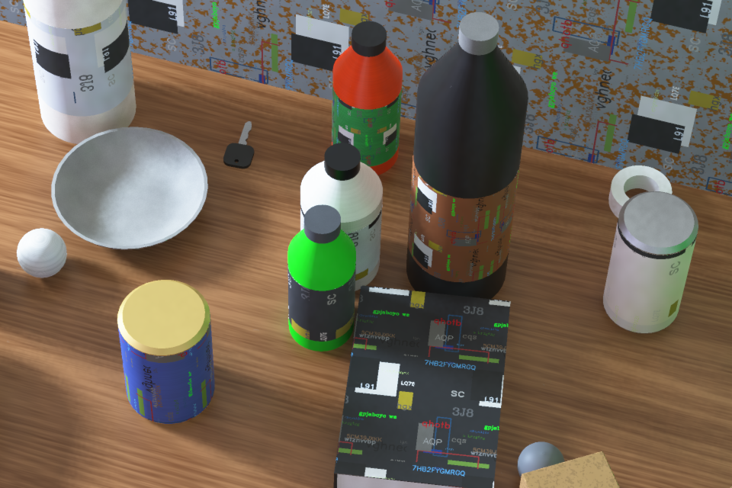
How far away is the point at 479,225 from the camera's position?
68.05 inches

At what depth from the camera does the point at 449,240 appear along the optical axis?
1745 mm

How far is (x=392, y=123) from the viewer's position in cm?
186.4

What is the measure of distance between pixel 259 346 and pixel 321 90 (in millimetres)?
541

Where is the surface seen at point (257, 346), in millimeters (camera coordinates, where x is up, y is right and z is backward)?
(-88, -93, -1794)

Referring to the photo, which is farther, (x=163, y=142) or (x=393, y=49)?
(x=393, y=49)

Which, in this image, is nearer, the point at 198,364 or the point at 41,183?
the point at 198,364

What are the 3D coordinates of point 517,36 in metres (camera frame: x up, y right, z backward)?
(0.209, 0.152, -2.115)

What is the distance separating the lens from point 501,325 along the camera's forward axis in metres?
1.78

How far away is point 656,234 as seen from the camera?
172.2cm

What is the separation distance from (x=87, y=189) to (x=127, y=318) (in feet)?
0.80

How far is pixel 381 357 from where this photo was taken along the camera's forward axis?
1753 mm

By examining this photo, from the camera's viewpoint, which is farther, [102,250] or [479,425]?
[102,250]

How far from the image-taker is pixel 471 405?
172.7 centimetres

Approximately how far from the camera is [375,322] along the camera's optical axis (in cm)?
177.5

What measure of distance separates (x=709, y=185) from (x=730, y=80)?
0.541ft

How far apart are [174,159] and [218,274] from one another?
125 mm
